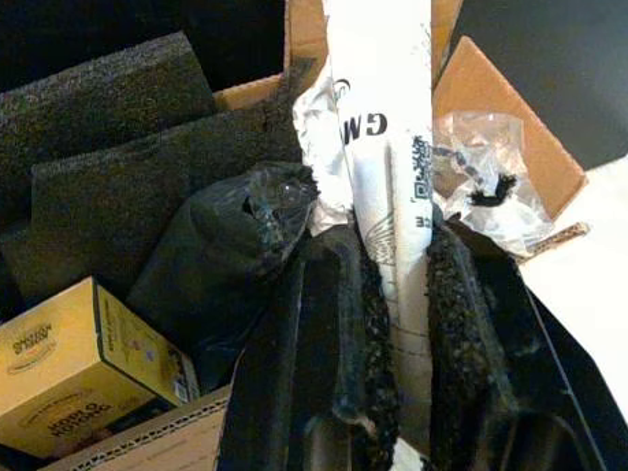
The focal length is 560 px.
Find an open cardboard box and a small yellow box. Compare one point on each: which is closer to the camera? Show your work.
Open cardboard box: pixel (495, 102), depth ≈ 45.2 cm
Small yellow box: pixel (71, 363), depth ≈ 36.6 cm
Depths: 36.6 < 45.2
Closer: small yellow box
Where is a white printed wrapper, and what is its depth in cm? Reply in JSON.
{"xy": [372, 102], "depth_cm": 8.6}
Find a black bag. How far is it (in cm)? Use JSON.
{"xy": [218, 260], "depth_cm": 41.6}
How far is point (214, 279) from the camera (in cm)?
43.1
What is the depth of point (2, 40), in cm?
36.5
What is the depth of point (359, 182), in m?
0.086
